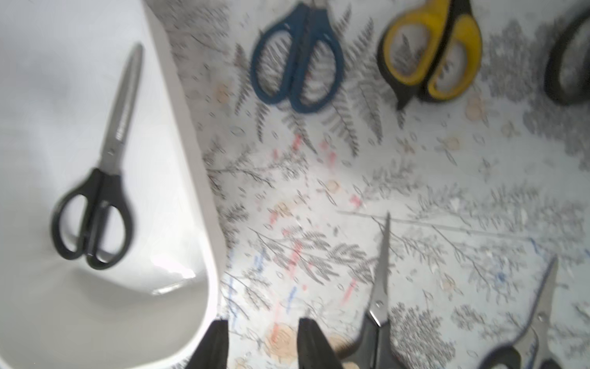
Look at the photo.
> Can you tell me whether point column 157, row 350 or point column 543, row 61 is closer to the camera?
Point column 157, row 350.
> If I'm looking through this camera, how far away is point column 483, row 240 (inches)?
Roughly 8.3in.
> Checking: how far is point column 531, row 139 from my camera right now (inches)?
Roughly 8.1in.
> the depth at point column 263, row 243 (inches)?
Roughly 8.2in.
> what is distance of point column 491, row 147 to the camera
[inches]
Roughly 8.1in.
